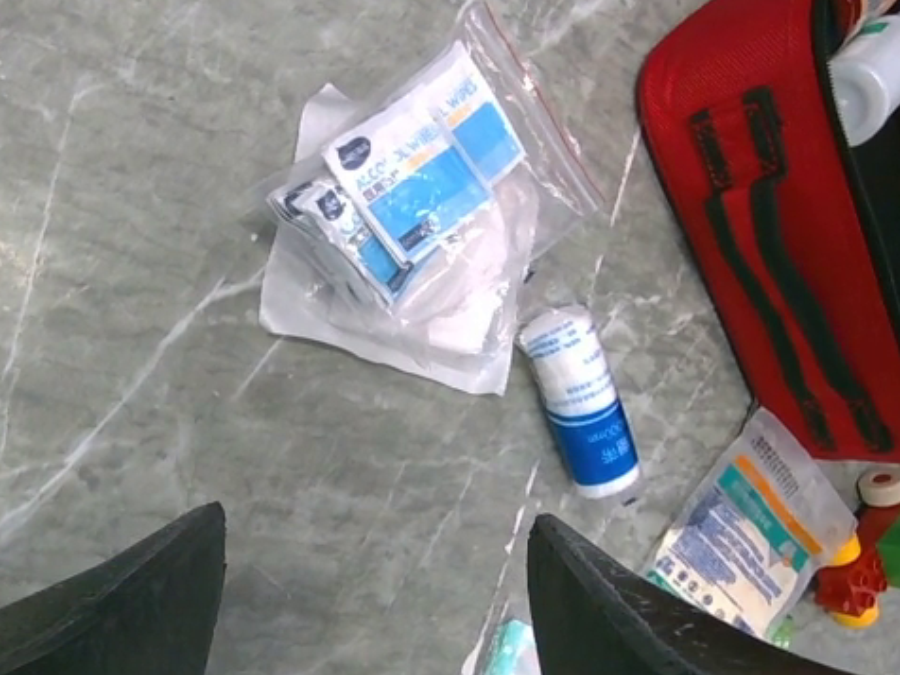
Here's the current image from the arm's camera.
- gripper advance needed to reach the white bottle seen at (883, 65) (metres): 0.31
